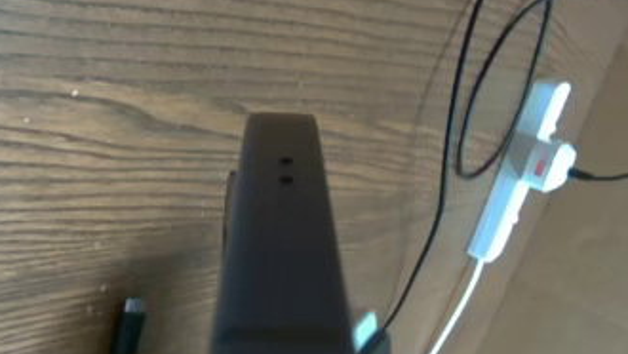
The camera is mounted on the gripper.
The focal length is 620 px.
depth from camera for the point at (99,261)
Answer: Roughly 0.240 m from the viewpoint.
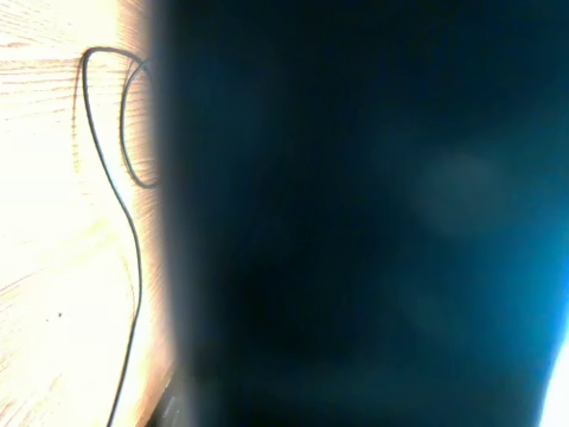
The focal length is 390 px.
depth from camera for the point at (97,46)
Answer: Roughly 0.443 m from the viewpoint.
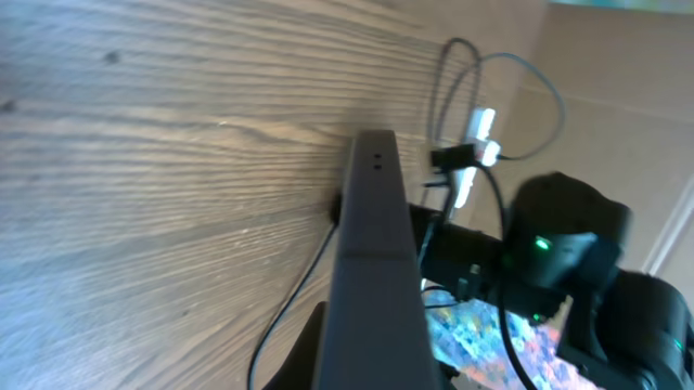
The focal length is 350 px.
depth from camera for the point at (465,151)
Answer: Roughly 0.323 m from the viewpoint.
